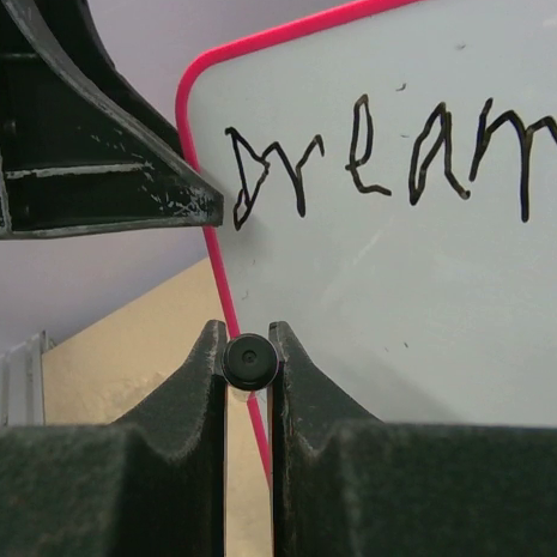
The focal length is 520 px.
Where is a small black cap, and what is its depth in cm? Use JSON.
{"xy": [250, 356], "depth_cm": 10.9}
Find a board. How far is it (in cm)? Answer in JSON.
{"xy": [468, 144], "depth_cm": 17.8}
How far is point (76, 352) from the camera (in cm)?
60.9
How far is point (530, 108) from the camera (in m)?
0.165
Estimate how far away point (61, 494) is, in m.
0.033
